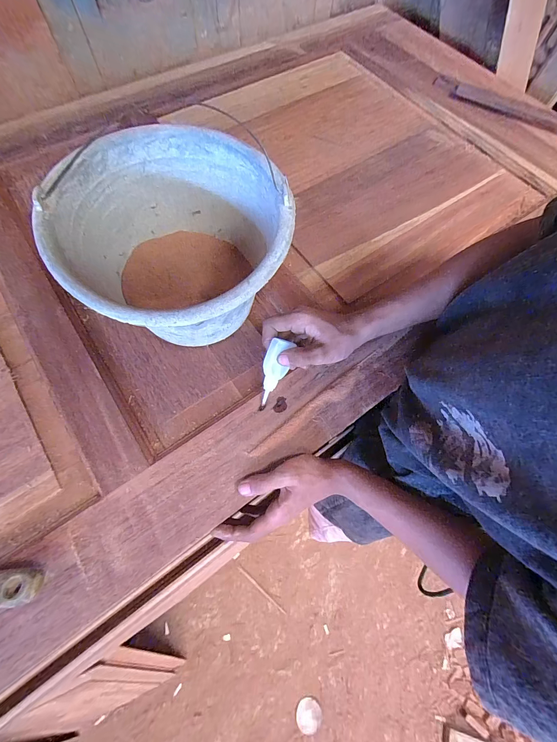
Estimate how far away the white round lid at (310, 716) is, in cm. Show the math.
Endpoints: (309, 696), (309, 735)
True size ≈ 13.4 cm
Size in the image = 735 - 696 = 39 px
Focal length ≈ 300 px
Distance = focal length · true size / size in the image = 300 · 13.4 / 39 = 103.1 cm
